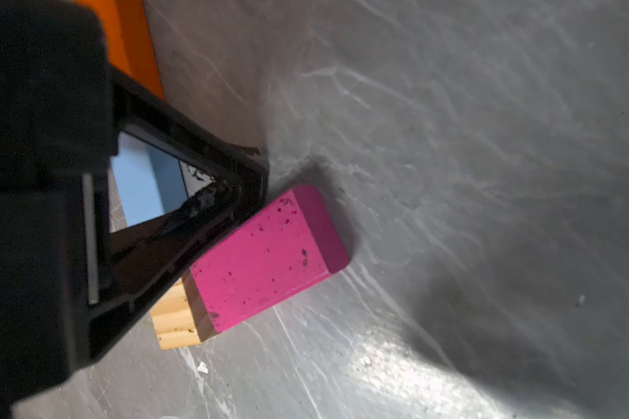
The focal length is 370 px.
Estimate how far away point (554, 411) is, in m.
0.10
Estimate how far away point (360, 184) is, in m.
0.12
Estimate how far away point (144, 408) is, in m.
0.22
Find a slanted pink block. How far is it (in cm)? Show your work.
Pixel: (284, 250)
Opposite edges: (247, 221), (287, 298)
Size in pixels = √((287 − 247)² + (298 − 221)²) = 87 px
True size ≈ 2.8 cm
Depth = focal length × true size / size in pixels = 370 × 2.8 / 87 = 11.9 cm
